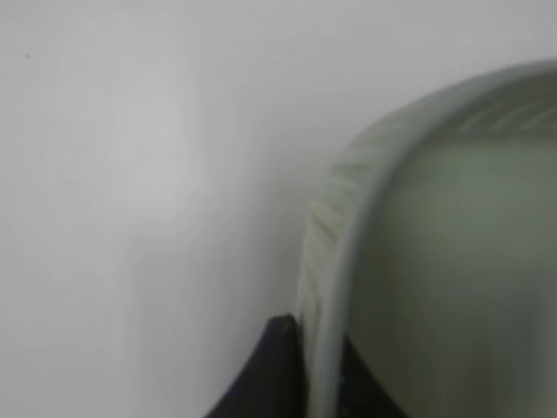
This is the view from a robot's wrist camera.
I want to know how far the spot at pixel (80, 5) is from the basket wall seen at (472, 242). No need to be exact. 7 inches
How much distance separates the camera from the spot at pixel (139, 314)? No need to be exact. 9 inches
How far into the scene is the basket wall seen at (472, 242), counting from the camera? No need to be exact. 7 inches
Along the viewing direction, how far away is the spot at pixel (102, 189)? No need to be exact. 9 inches
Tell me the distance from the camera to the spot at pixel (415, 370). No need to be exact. 7 inches
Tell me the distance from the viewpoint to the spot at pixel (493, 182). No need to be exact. 7 inches
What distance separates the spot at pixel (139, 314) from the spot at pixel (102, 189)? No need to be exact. 2 inches
